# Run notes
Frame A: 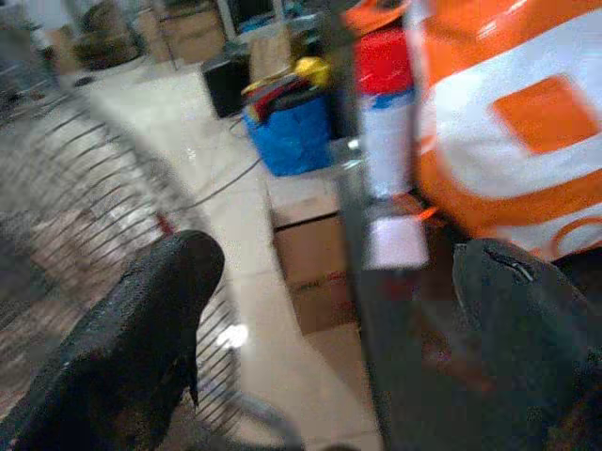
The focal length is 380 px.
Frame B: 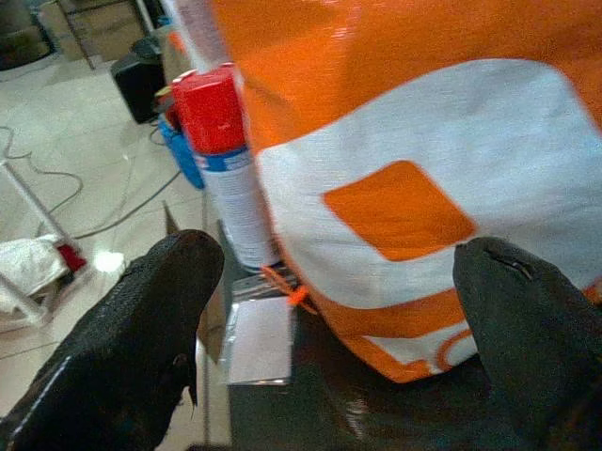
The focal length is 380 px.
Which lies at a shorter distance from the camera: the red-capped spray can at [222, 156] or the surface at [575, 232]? the surface at [575, 232]
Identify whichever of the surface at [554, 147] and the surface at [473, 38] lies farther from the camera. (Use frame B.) the surface at [554, 147]
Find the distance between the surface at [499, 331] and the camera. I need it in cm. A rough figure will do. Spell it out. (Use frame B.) eight centimetres
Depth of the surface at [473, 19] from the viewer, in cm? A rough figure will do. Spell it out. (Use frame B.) fifteen centimetres
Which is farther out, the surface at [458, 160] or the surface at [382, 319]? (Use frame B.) the surface at [382, 319]
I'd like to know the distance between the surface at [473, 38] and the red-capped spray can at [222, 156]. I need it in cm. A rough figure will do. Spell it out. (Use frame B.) twenty centimetres
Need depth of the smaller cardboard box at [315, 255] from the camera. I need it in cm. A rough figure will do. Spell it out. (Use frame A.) ninety-four centimetres
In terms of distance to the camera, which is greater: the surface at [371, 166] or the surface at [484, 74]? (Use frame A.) the surface at [371, 166]
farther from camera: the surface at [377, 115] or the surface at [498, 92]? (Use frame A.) the surface at [377, 115]
